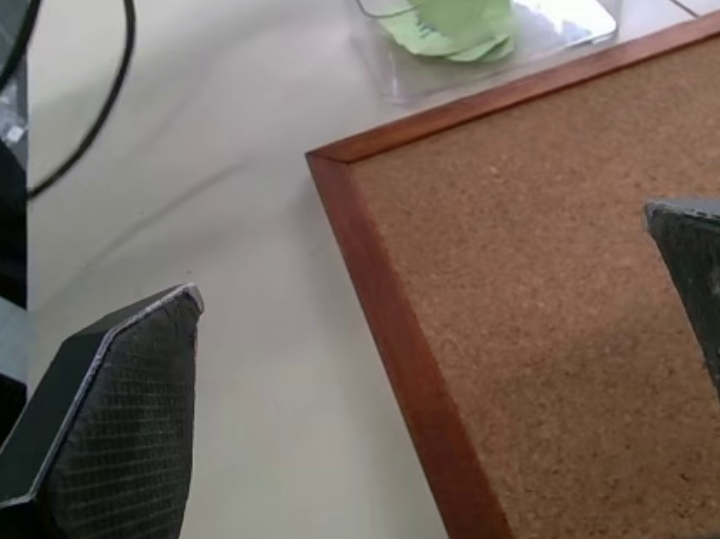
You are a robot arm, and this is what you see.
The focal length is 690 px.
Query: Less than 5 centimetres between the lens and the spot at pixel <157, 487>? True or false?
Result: false
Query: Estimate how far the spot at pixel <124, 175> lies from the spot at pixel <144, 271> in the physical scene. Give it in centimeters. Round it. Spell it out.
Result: seven centimetres
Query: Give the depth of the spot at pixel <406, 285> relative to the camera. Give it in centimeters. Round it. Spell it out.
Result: twenty-eight centimetres
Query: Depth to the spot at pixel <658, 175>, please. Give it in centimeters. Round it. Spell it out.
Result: twenty-nine centimetres
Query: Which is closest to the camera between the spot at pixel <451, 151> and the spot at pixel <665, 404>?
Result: the spot at pixel <665, 404>
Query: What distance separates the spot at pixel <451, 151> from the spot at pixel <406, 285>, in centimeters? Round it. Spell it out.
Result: eight centimetres
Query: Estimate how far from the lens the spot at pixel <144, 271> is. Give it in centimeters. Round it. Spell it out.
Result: thirty-one centimetres
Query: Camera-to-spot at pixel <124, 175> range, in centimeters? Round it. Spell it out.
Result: thirty-six centimetres
